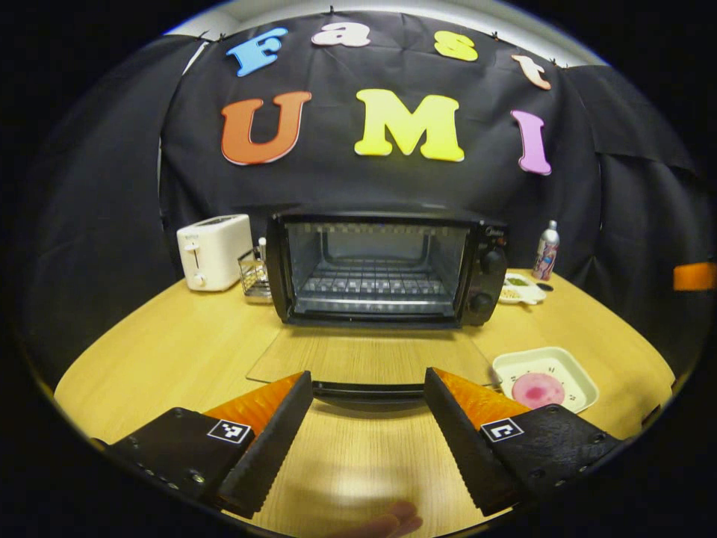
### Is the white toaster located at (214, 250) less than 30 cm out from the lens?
No

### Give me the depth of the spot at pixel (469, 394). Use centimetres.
Approximately 9.8 cm

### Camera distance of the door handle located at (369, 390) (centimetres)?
Approximately 20.0 cm

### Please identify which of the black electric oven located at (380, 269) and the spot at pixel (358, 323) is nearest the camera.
The spot at pixel (358, 323)

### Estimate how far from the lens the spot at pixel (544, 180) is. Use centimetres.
Approximately 58.0 cm

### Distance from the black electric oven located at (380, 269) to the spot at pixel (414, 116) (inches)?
Approximately 21.6 in

